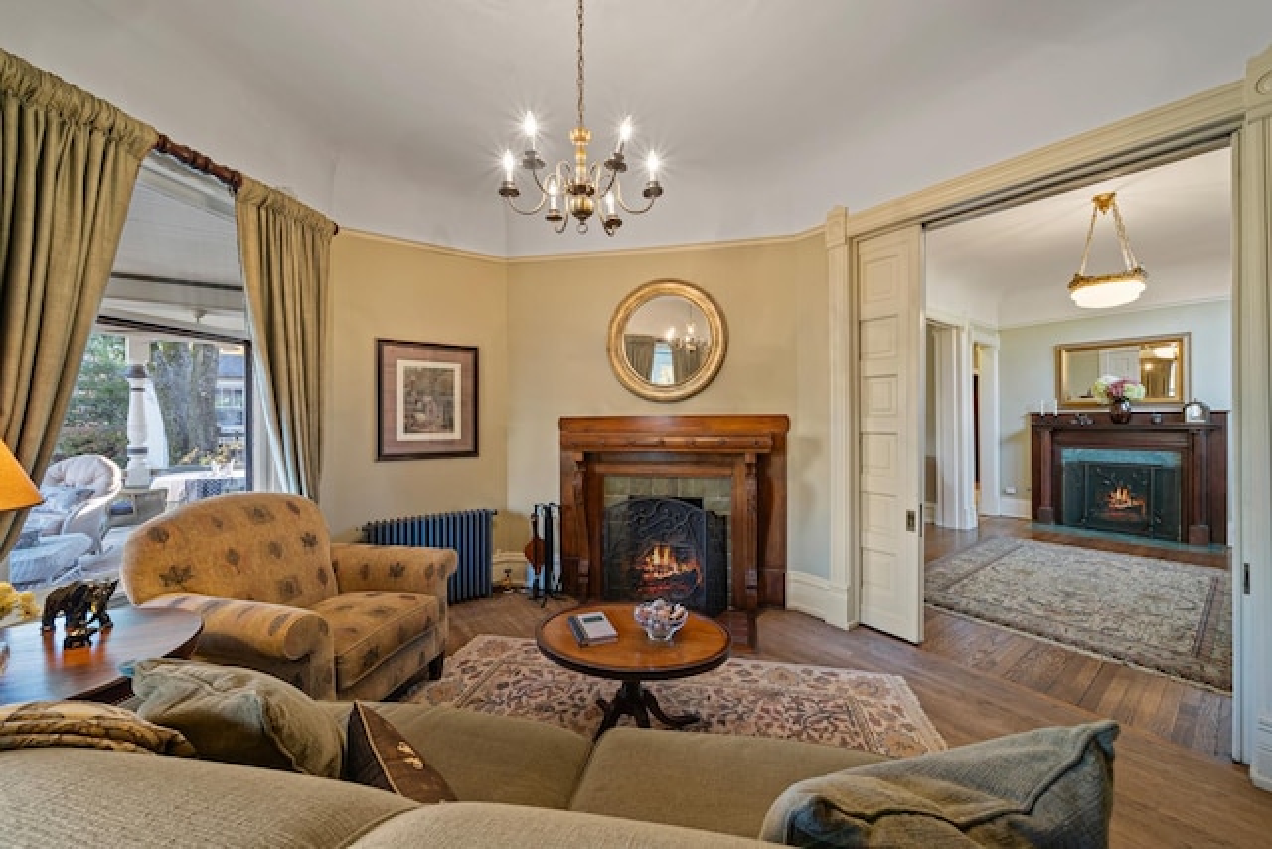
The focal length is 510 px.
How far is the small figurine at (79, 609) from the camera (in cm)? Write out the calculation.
Opposite edges: (40, 620), (112, 620)
Actual size ≈ 21.6 cm
Size in the image = 112 - 40 = 72 px
Distance from the camera = focal length * actual size / size in the image = 510 * 21.6 / 72 = 153.0 cm
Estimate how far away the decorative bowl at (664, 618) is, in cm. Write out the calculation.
Opposite edges: (633, 615), (689, 615)
Actual size ≈ 23.4 cm
Size in the image = 689 - 633 = 56 px
Distance from the camera = focal length * actual size / size in the image = 510 * 23.4 / 56 = 213.1 cm
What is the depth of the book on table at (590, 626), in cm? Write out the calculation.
Opposite edges: (570, 628), (615, 628)
Actual size ≈ 19.0 cm
Size in the image = 615 - 570 = 45 px
Distance from the camera = focal length * actual size / size in the image = 510 * 19.0 / 45 = 215.3 cm
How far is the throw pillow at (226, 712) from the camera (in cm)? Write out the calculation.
Opposite edges: (133, 698), (344, 731)
Actual size ≈ 35.5 cm
Size in the image = sqrt((344 - 133)^2 + (731 - 698)^2) = 214 px
Distance from the camera = focal length * actual size / size in the image = 510 * 35.5 / 214 = 84.6 cm
